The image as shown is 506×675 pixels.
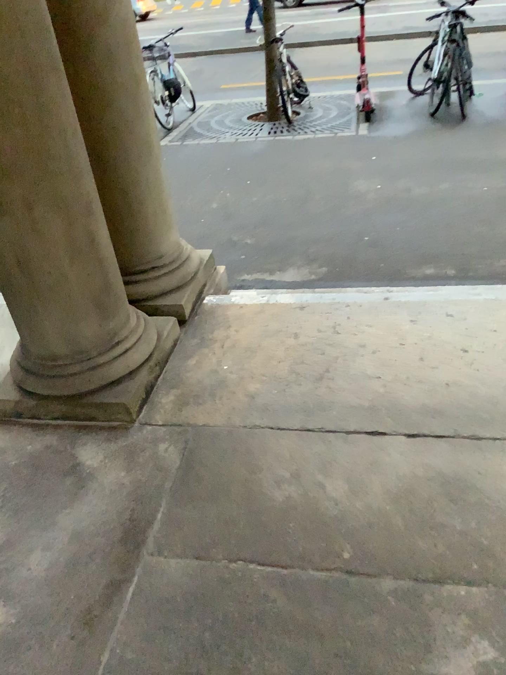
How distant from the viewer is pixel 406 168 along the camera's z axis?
472 centimetres

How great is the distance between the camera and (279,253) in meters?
3.55

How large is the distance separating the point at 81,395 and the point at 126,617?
0.85m

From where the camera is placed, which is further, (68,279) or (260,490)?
(68,279)

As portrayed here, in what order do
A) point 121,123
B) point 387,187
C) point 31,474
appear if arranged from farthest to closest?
point 387,187, point 121,123, point 31,474

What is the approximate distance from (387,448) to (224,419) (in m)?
0.57

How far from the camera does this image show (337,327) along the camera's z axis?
2400 mm

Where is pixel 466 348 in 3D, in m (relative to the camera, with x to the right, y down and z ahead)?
(0.83, 0.07, 2.15)

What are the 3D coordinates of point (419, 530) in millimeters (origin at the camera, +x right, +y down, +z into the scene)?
(450, 538, 1501)

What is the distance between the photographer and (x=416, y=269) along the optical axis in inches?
125

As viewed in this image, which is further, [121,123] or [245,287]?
[245,287]

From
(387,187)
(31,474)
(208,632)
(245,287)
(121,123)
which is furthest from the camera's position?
(387,187)

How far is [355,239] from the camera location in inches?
142

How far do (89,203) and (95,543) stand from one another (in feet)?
3.48

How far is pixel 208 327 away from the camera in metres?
2.53

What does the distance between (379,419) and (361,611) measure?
680mm

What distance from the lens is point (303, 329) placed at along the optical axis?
2412mm

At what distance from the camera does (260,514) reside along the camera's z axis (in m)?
1.61

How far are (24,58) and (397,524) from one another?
1632 mm

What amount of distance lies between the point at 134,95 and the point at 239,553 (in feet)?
5.69

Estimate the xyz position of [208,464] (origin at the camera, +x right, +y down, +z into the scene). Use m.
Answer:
(-0.14, 0.43, 1.80)

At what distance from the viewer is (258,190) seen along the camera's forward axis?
461cm
